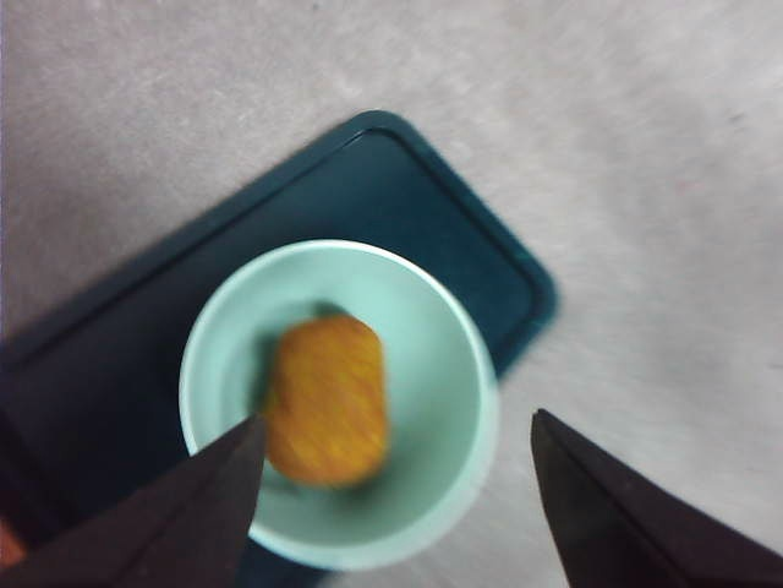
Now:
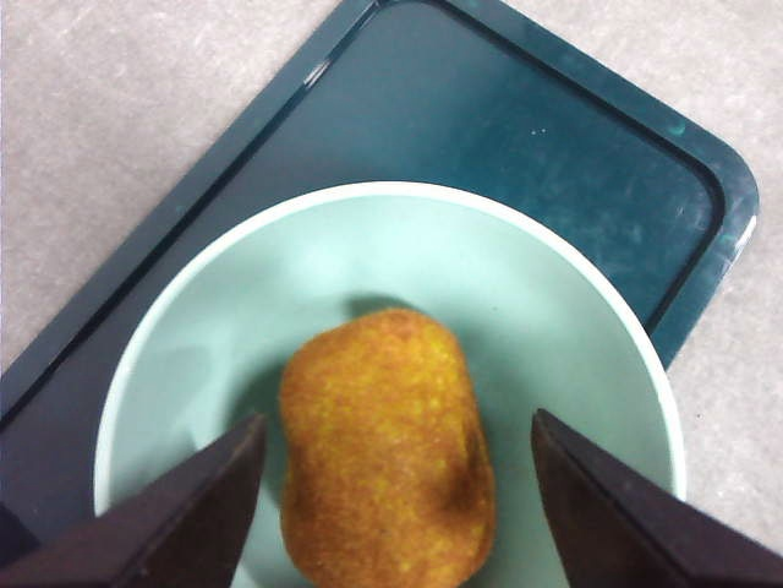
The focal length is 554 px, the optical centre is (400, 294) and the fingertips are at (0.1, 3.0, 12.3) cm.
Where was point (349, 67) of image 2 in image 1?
[338, 165]
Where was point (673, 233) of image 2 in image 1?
[508, 313]
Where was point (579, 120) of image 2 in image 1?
[468, 235]
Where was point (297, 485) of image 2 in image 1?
[280, 401]
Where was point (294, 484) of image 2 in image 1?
[281, 397]
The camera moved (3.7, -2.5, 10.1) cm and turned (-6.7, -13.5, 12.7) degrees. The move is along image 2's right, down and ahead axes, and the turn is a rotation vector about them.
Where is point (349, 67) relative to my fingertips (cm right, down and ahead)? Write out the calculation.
Same point in image 1: (338, 165)
Lens distortion: small
With the camera's turn undone = (338, 165) rotated by (6.7, 13.5, -12.7) degrees = (433, 98)
Parallax in x = 433 − 349 = 84 px
Pixels from centre = 433 − 400 = 33 px
Depth = (focal length × move right − pixels from centre × move ahead) ÷ parallax = (554 × 3.7 − 33 × 10.1) ÷ 84 = (2049.8 − 333.3) ÷ 84 = 1716.5 ÷ 84 = 20.4 cm
Right of the camera = (x − centre x) × depth ÷ focal length = (349 − 400) × 20.4 ÷ 554 = -1.9 cm
Down from the camera = (y − centre y) × depth ÷ focal length = (67 − 294) × 20.4 ÷ 554 = -8.4 cm
Offset = (right, down, depth) − fingertips = (-1.9, -8.4, 20.4) − (0.1, 3.0, 12.3) = (-2.0, -11.4, 8.1) cm
Is that point where the fingertips would close? no
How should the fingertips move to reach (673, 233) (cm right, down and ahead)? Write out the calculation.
Same point in image 1: (508, 313)
Lens distortion: small
With the camera's turn undone = (508, 313) rotated by (6.7, 13.5, -12.7) degrees = (647, 206)
Parallax in y = 206 − 233 = -27 px
Pixels from centre = 206 − 294 = -88 px
Depth = (focal length × move down − pixels from centre × move ahead) ÷ parallax = (554 × (-2.5) − (-88) × 10.1) ÷ (-27) = (-1385 − (-888.8)) ÷ (-27) = -496.2 ÷ (-27) = 18.4 cm
Right of the camera = (x − centre x) × depth ÷ focal length = (673 − 400) × 18.4 ÷ 554 = 9.1 cm
Down from the camera = (y − centre y) × depth ÷ focal length = (233 − 294) × 18.4 ÷ 554 = -2.0 cm
Offset = (right, down, depth) − fingertips = (9.1, -2.0, 18.4) − (0.1, 3.0, 12.3) = (9.0, -5.0, 6.1) cm
Is that point where the fingertips would close? no
